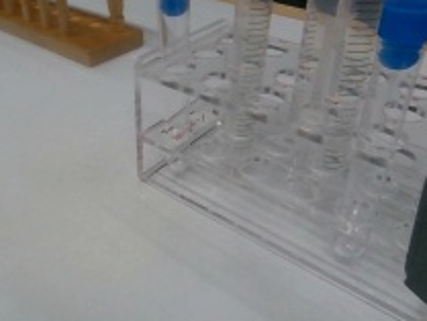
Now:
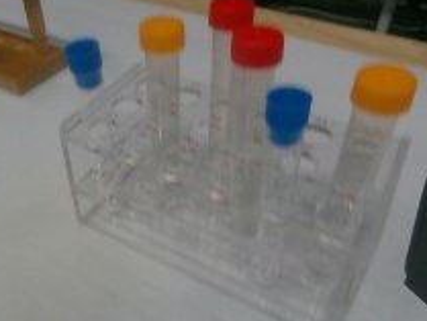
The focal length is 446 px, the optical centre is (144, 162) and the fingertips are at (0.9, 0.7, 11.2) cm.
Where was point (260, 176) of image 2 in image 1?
[357, 120]
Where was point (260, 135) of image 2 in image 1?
[364, 65]
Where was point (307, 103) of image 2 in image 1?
out of view
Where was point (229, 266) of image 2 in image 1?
[307, 232]
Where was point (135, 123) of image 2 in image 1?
[216, 67]
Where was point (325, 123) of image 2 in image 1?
out of view
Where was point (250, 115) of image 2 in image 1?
[352, 45]
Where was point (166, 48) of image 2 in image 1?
out of view
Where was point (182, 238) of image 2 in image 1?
[255, 198]
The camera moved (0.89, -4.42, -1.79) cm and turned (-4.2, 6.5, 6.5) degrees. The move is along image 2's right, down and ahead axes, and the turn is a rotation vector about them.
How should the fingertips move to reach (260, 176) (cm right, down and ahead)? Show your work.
In image 1: (357, 120)
Lens distortion: small
With the camera's turn undone = (357, 120) rotated by (4.2, -6.5, -6.5) degrees = (292, 69)
Parallax in y = 69 − 176 = -107 px
Pixels from centre = 69 − 162 = -93 px
Depth = (focal length × move down − pixels from centre × move ahead) ÷ parallax = (446 × (-4.42) − (-93) × (-1.79)) ÷ (-107) = (-1971.32 − 166.47) ÷ (-107) = -2137.79 ÷ (-107) = 20.0 cm
Right of the camera = (x − centre x) × depth ÷ focal length = (260 − 144) × 20.0 ÷ 446 = 5.2 cm
Down from the camera = (y − centre y) × depth ÷ focal length = (176 − 162) × 20.0 ÷ 446 = 0.6 cm
Offset = (right, down, depth) − fingertips = (5.2, 0.6, 20.0) − (0.9, 0.7, 11.2) = (4.3, -0.1, 8.8) cm
Between the fingers? no
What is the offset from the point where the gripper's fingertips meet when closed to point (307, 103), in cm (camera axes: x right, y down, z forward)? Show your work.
In image 1: out of view, so can't triangulate
Depth by eye ≈ 15.7 cm
Right of the camera = (x − centre x) × depth ÷ focal length = (307 − 144) × 15.7 ÷ 446 = 5.7 cm
Down from the camera = (y − centre y) × depth ÷ focal length = (103 − 162) × 15.7 ÷ 446 = -2.1 cm
Offset = (right, down, depth) − fingertips = (5.7, -2.1, 15.7) − (0.9, 0.7, 11.2) = (4.8, -2.8, 4.5) cm
Between the fingers? no
